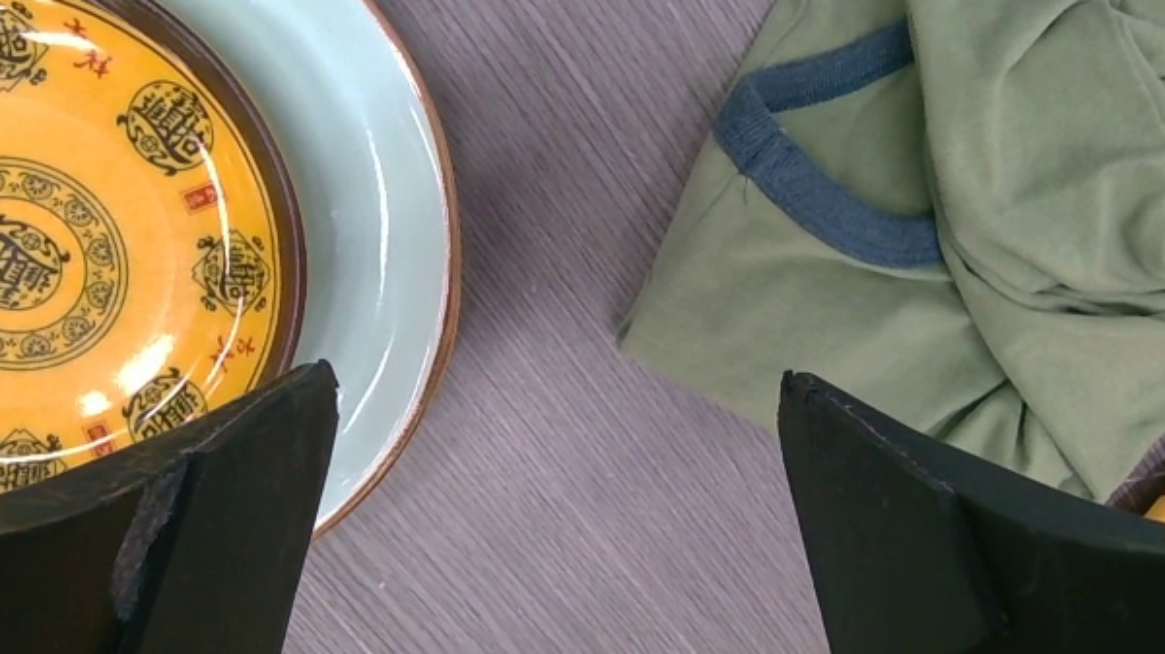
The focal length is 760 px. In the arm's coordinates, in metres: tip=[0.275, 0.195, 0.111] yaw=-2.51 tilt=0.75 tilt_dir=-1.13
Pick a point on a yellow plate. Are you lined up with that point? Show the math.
Yellow plate: pixel (127, 262)
Going straight down, the gripper lands at: (506, 311)
Offset right in the picture ~ -0.101 m
Offset up in the picture ~ 0.019 m
Picture right, in the arm's axes = (cos(yaw), sin(yaw)) = (cos(-2.51), sin(-2.51)) = (-0.807, -0.590)
Picture up, in the arm's axes = (-sin(yaw), cos(yaw)) = (0.590, -0.807)
Move = offset right * picture right + offset up * picture up = -0.101 * (-0.807, -0.590) + 0.019 * (0.590, -0.807) = (0.093, 0.044) m
New position = tip + move = (0.275, 0.195) + (0.093, 0.044) = (0.368, 0.239) m
Distance to move = sqrt(0.093**2 + 0.044**2) = 0.103 m
Lined up (within 0.02 m)? 0.103 >= 0.02, so no
